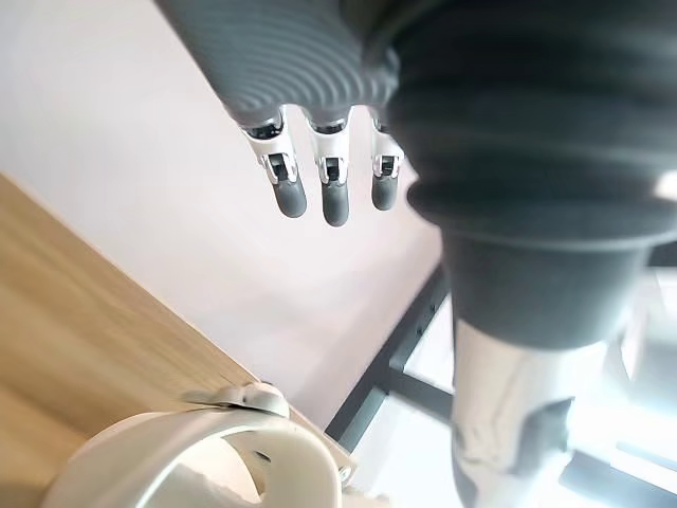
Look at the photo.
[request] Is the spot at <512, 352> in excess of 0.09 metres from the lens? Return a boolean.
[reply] False
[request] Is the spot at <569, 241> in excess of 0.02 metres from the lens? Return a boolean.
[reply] True
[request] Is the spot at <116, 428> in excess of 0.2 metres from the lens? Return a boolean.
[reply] False
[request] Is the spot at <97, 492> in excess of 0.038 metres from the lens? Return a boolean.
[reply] True
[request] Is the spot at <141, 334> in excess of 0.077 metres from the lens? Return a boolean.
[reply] True
